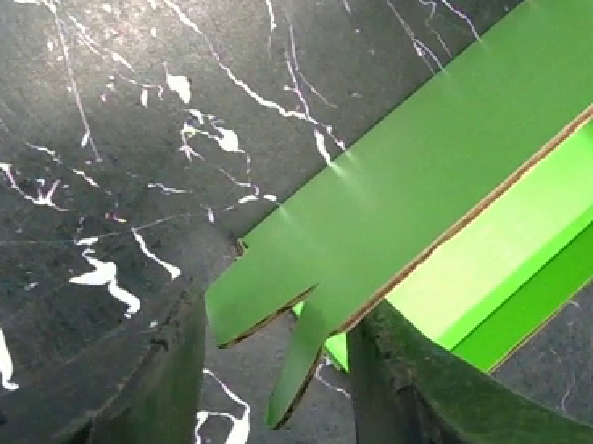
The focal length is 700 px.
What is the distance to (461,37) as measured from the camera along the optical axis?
0.23 metres

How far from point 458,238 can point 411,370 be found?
0.15m

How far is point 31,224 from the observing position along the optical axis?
0.671 ft

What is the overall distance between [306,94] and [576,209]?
10.4cm

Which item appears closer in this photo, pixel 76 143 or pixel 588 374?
pixel 76 143

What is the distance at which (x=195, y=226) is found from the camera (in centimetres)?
21.7

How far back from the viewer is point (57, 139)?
20.2cm

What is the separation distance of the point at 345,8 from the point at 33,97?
0.10 m

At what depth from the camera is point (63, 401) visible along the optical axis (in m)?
0.08

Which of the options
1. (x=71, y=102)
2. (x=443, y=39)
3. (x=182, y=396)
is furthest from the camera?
(x=443, y=39)

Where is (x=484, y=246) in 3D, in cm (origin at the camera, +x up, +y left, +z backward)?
(-0.8, -6.4, -23.8)

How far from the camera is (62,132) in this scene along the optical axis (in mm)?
202

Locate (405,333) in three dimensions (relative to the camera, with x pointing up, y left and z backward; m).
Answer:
(-0.017, -0.016, -0.107)

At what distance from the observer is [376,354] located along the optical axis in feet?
0.32

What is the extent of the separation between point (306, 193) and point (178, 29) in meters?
0.06

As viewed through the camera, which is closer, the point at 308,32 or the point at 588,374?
the point at 308,32

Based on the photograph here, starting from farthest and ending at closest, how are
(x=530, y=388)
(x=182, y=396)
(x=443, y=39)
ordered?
(x=530, y=388), (x=443, y=39), (x=182, y=396)

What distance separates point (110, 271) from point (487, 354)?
12.5 centimetres

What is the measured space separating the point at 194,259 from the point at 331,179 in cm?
5.0

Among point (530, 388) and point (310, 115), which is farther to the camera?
point (530, 388)

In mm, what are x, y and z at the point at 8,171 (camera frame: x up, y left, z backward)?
(15, 84, -200)

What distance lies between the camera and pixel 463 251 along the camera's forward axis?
23.6cm

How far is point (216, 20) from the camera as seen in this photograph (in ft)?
0.68
